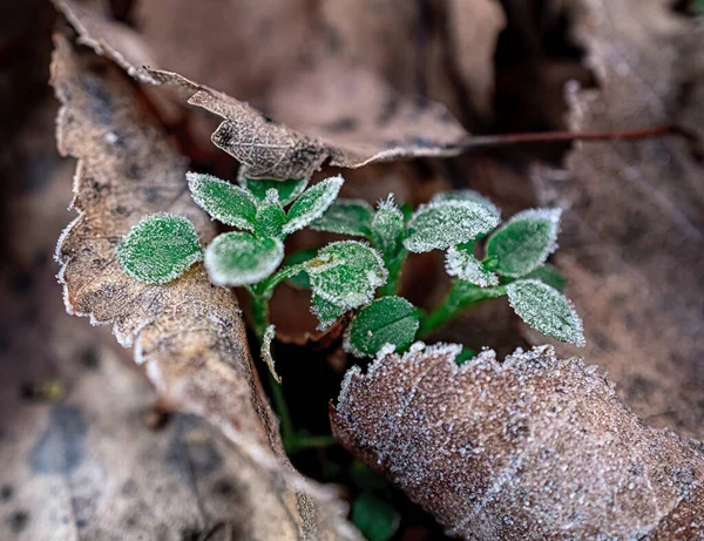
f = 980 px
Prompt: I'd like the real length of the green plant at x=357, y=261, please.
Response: 1.7 inches

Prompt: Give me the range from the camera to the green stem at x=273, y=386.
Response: 4.0 inches

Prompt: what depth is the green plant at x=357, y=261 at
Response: 3.7 inches

